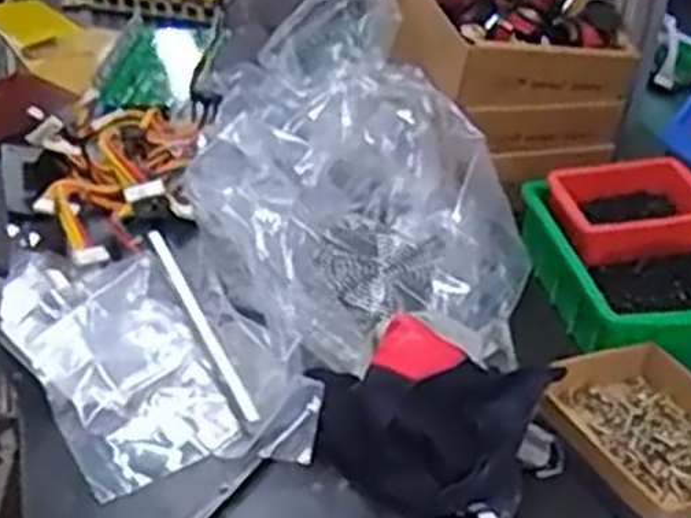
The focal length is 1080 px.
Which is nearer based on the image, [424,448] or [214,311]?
[424,448]

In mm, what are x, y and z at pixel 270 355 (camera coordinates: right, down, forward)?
(-62, 81, 903)

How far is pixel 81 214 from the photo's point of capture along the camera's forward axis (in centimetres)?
105.5

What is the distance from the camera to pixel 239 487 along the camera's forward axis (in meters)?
0.815

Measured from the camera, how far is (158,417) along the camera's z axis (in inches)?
33.72

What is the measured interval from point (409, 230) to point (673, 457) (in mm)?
341

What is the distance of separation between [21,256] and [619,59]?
23.92 inches

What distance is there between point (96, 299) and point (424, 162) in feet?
1.186

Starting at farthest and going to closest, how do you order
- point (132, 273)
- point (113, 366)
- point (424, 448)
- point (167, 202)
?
point (167, 202)
point (132, 273)
point (113, 366)
point (424, 448)

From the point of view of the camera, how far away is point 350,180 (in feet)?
3.634

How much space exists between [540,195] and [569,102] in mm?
114

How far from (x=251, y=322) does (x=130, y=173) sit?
25.8 centimetres

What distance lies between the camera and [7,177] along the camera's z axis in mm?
1125

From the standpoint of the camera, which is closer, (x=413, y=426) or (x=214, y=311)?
(x=413, y=426)

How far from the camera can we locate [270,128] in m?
1.067

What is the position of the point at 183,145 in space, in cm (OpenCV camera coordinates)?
(-16.8, -11.7, 112.5)

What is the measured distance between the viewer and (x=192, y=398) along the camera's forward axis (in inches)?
34.62

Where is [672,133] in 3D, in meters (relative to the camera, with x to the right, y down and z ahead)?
(0.339, -0.130, 1.122)

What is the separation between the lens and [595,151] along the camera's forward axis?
3.690 ft

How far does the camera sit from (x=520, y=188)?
3.507ft

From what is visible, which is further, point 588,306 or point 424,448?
point 588,306

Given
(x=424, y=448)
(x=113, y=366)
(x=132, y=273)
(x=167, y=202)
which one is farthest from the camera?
(x=167, y=202)

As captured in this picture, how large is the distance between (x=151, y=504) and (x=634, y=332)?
423 millimetres
